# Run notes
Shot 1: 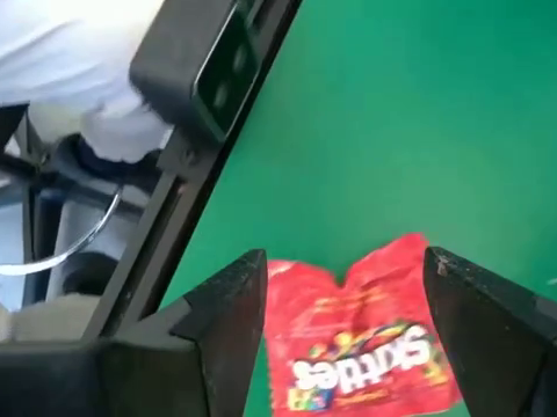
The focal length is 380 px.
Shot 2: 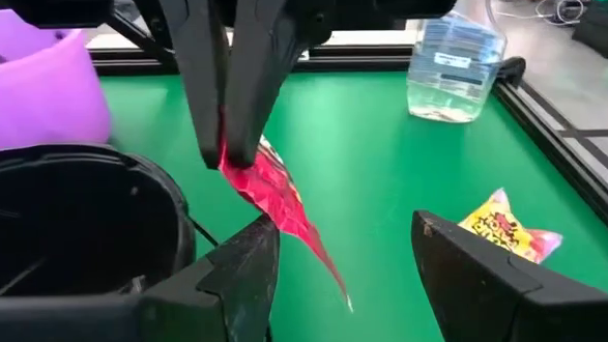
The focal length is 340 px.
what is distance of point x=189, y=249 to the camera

Approximately 143 millimetres

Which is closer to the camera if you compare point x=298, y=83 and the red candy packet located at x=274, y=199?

The red candy packet located at x=274, y=199

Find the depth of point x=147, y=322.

Approximately 36 millimetres

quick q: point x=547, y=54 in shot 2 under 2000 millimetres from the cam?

No

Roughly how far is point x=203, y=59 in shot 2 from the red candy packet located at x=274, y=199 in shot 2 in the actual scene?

Approximately 45 millimetres

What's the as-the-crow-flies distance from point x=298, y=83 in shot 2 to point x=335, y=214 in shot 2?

Approximately 270 millimetres

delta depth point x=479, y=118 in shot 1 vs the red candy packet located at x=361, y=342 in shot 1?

Approximately 25 millimetres

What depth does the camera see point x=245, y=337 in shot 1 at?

Approximately 84 millimetres

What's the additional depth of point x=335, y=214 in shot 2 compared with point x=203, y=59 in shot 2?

Approximately 235 millimetres

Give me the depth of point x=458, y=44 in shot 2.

Approximately 393 millimetres

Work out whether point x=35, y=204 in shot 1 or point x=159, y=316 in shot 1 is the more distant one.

Point x=35, y=204 in shot 1

